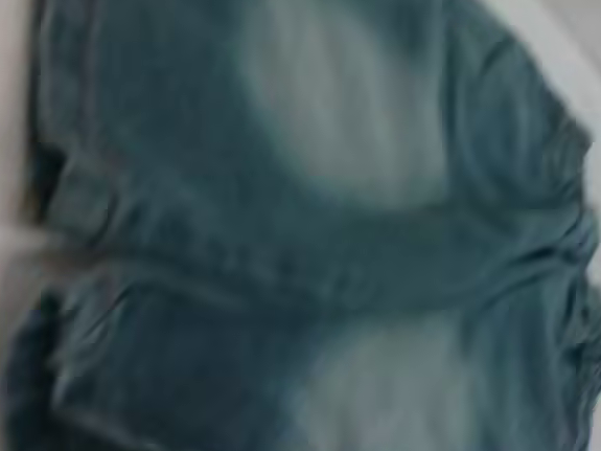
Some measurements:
- shorts position in the image: x=330, y=184
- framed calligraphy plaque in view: N
